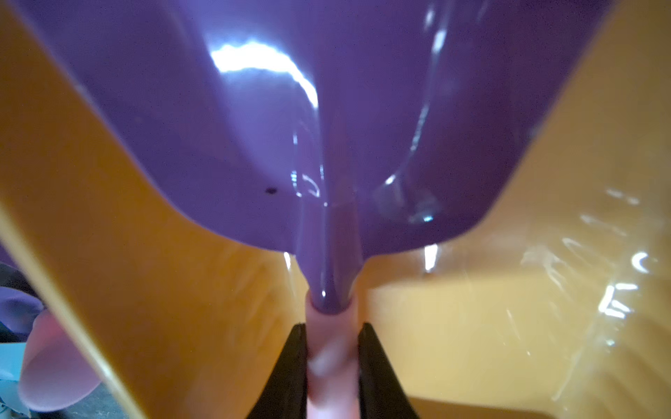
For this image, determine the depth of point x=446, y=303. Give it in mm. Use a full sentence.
Looking through the camera, point x=446, y=303 is about 105 mm away.
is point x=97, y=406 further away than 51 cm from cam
no
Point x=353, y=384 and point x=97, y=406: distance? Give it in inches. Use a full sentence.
In the real scene, point x=353, y=384 and point x=97, y=406 are separated by 12.9 in, point to point.
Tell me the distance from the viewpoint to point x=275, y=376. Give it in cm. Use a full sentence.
In camera coordinates, point x=275, y=376 has a depth of 6.9 cm.
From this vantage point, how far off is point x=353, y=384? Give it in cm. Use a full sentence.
Point x=353, y=384 has a depth from the camera of 8.1 cm.
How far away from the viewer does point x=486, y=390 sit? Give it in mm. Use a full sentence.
Measured from the camera, point x=486, y=390 is 122 mm away.
